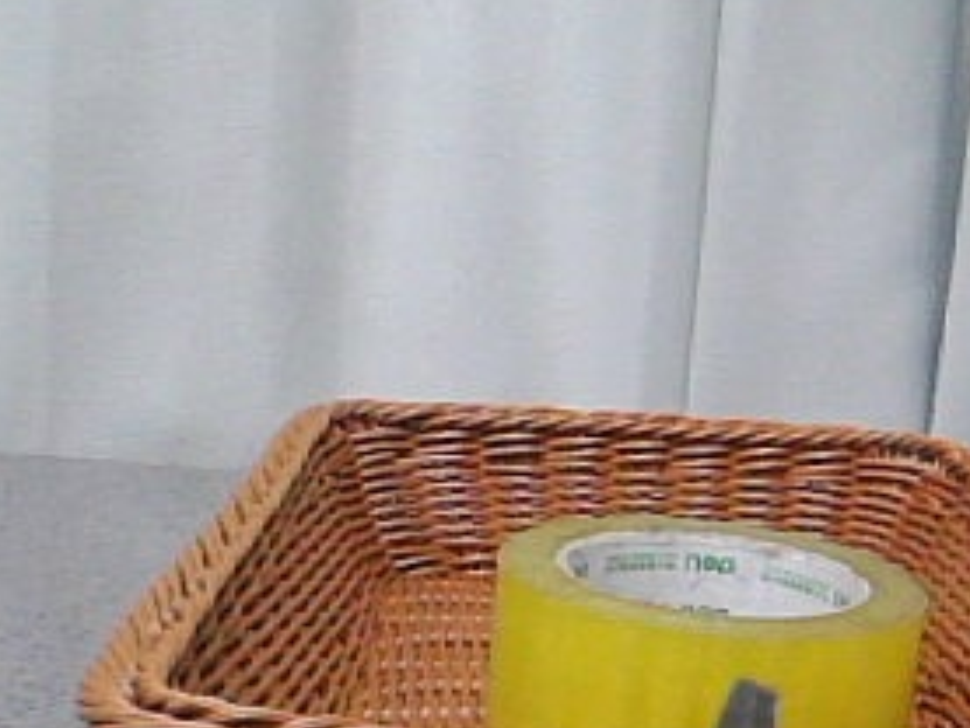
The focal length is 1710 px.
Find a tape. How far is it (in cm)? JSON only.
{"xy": [709, 628], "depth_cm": 39.1}
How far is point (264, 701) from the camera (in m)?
0.410
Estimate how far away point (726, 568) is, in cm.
46.9
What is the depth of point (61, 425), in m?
0.776
